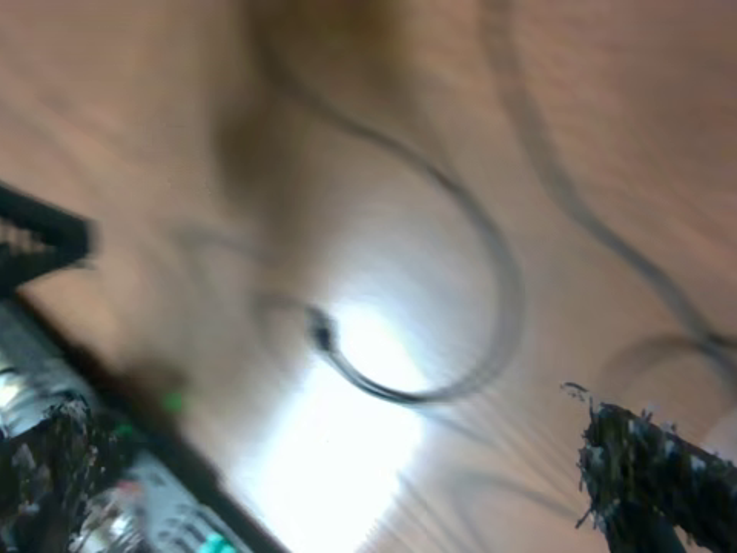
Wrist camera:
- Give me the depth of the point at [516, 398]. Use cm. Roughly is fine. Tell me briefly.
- About 36 cm.
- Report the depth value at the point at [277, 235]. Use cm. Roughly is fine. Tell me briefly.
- Its depth is about 40 cm.
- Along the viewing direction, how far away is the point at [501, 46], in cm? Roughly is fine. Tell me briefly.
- It's roughly 35 cm from the lens.
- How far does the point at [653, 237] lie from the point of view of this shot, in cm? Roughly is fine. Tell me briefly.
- Estimated at 33 cm.
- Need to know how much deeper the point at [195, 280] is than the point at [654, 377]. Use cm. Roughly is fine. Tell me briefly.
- by 9 cm
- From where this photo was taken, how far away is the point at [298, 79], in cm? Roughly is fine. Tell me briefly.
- I'd estimate 39 cm.
